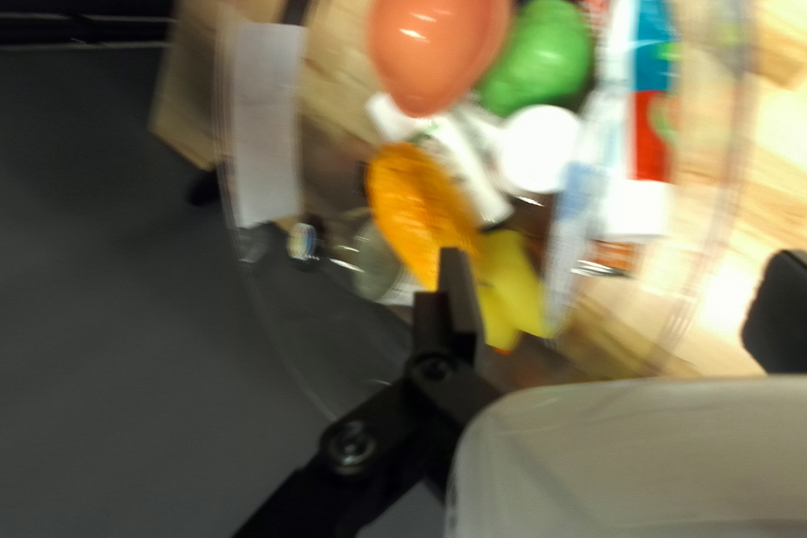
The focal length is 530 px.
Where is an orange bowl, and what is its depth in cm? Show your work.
Position in the image: (435, 35)
Edges: (370, 57), (494, 57)
Span in the image = 494 - 370 = 124 px
True span ~ 7.6 cm
Depth = focal length * true span / span in the image = 530 * 7.6 / 124 = 32.5 cm
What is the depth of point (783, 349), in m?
0.136
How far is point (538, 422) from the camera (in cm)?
7.3
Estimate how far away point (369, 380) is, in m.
0.408
